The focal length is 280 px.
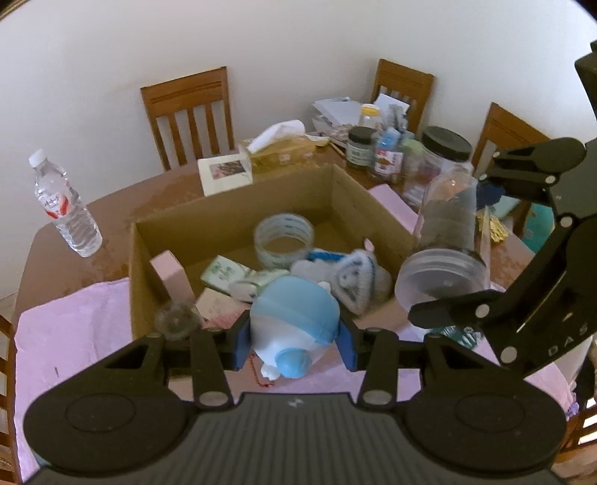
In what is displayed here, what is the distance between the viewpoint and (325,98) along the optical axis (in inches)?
50.66

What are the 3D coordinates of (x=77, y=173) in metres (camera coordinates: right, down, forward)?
(-0.989, -0.354, 0.942)

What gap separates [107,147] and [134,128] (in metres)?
0.151

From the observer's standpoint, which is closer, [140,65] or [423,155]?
[423,155]

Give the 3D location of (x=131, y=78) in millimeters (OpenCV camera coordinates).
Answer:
(-666, -705, 825)

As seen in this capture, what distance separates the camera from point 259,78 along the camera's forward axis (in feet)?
3.565

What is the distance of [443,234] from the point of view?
13.3 centimetres

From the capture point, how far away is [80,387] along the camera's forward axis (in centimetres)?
5.0

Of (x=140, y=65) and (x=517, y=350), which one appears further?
(x=140, y=65)

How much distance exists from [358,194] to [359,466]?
0.327 m

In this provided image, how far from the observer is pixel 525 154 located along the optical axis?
0.466ft

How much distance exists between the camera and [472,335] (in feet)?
0.812

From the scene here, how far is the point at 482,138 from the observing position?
0.849 meters

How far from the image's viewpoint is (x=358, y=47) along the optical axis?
3.726 ft

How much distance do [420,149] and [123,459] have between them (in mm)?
483

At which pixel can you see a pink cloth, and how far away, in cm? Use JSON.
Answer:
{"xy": [75, 321], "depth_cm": 30.9}

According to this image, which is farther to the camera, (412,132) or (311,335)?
(412,132)

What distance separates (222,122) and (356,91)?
29.59 inches
